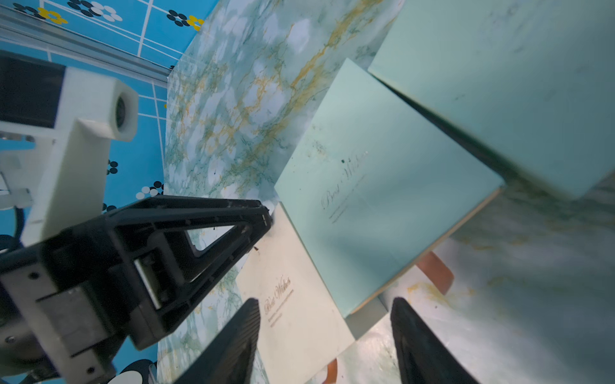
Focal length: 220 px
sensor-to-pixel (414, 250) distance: 3.5 inches
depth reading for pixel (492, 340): 3.9 inches
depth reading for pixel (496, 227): 3.9 inches
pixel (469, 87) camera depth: 3.1 inches
